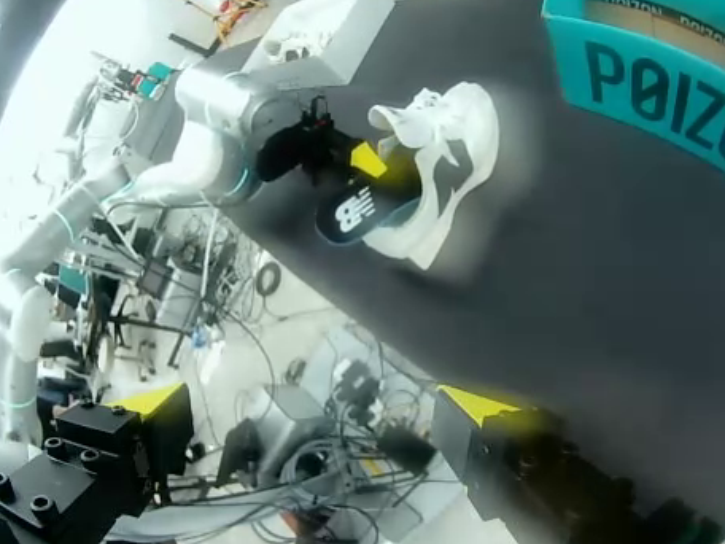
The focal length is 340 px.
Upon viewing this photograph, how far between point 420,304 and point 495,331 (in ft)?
0.360

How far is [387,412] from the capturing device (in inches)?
43.61

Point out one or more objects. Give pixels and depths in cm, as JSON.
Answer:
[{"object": "shoe", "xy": [438, 153], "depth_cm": 38.3}]

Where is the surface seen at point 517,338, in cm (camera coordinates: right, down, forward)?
(18.4, 7.6, 36.0)

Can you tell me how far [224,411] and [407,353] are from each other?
5.805 feet

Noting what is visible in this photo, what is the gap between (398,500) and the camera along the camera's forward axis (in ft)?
2.958

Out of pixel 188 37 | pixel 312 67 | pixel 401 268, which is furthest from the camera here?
pixel 188 37

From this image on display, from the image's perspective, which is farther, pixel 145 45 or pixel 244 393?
pixel 145 45

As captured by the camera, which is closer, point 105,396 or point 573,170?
point 573,170

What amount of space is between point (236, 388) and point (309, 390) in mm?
667

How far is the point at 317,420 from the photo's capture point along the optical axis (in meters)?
1.176

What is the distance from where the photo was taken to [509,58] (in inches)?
17.19

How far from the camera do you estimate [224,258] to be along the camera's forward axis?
2.081 meters

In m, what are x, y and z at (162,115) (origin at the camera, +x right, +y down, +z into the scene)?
(-1.217, -0.996, 1.667)

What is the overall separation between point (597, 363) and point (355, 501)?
88.1 cm

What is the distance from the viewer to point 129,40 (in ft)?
9.431

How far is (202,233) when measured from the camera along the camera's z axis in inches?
90.05

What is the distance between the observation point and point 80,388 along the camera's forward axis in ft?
9.899
